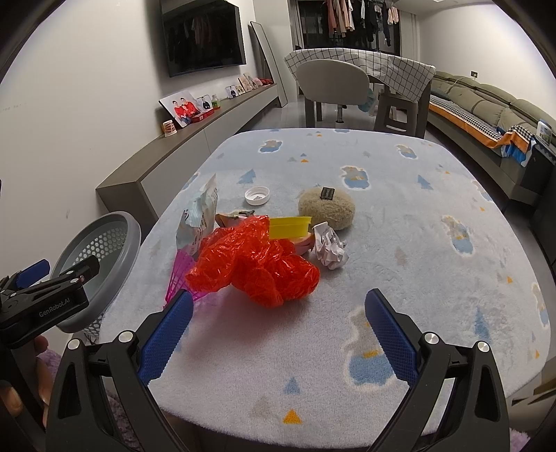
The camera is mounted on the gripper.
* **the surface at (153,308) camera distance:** 215 millimeters
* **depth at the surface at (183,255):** 215 millimeters
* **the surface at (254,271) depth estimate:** 161 millimeters
